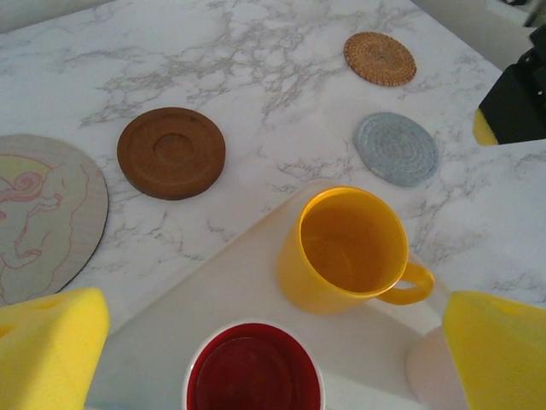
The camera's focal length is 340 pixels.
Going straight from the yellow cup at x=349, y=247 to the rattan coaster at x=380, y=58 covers 0.310 m.
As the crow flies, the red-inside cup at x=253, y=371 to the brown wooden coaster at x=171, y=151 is 0.223 m.
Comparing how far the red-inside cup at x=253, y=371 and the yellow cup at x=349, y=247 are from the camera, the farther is the yellow cup.
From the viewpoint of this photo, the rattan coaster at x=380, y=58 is 0.476 m away.
